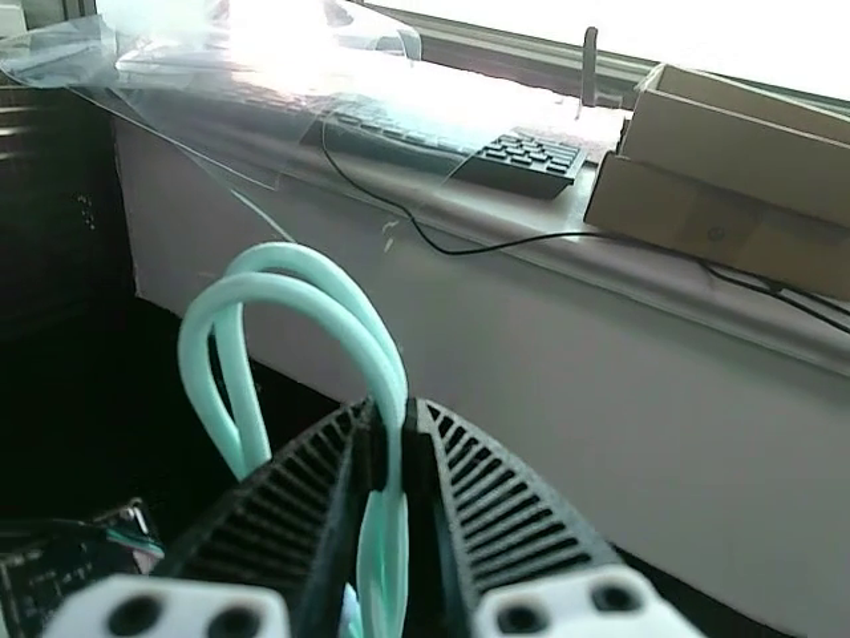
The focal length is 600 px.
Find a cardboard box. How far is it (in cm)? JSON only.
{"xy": [651, 205], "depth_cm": 38.2}
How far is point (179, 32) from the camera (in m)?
0.561
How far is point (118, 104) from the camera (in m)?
0.537
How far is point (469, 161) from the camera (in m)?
0.446
